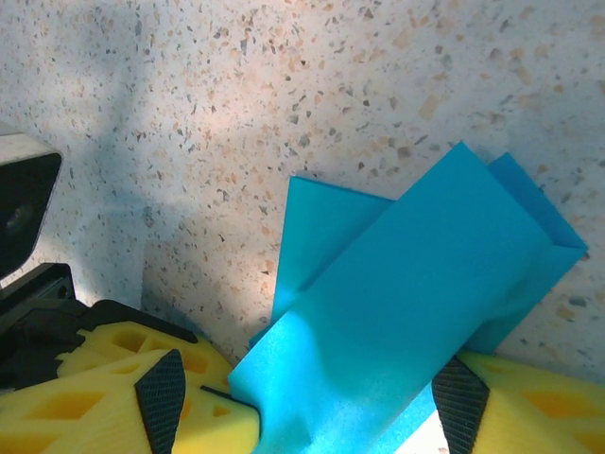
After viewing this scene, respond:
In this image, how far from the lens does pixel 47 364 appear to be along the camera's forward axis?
107mm

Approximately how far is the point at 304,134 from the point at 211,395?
0.286 feet

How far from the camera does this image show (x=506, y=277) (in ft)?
0.247

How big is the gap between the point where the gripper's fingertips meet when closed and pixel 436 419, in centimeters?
3.7

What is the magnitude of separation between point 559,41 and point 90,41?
17.0 centimetres

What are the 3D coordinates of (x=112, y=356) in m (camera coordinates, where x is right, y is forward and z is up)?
(-0.062, 0.118, -0.040)

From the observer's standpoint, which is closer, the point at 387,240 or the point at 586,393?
the point at 586,393

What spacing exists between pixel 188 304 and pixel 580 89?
0.138 m

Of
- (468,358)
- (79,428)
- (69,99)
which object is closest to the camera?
(79,428)

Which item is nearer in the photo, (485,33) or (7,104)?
(485,33)

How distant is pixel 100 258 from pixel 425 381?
0.162 m

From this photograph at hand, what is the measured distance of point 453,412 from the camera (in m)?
0.084

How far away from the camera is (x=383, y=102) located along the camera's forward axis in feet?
0.297

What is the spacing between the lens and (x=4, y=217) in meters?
0.095

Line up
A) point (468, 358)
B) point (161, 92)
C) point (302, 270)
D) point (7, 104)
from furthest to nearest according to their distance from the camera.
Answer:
point (7, 104) > point (161, 92) > point (302, 270) > point (468, 358)

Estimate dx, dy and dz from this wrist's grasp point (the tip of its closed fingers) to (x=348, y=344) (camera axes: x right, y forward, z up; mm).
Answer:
(10, 4, 5)

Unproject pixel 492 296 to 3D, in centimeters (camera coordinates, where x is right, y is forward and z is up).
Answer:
(4.0, 7.7, -1.4)

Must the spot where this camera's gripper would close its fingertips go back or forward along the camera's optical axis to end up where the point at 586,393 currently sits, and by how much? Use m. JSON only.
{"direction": "back", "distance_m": 0.026}

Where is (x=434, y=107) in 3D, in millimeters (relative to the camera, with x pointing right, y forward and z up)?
(30, 84, 28)

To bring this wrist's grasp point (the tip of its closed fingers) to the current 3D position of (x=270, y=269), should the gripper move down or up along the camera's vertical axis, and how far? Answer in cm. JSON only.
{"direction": "up", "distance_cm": 2.2}

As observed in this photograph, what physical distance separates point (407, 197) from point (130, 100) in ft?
0.397

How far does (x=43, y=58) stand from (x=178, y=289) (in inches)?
5.35

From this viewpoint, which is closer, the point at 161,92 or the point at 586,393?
the point at 586,393

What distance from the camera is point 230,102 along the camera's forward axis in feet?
0.387

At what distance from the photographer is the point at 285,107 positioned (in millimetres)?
107

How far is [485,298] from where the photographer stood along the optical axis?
0.078m

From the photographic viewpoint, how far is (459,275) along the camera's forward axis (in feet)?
0.260
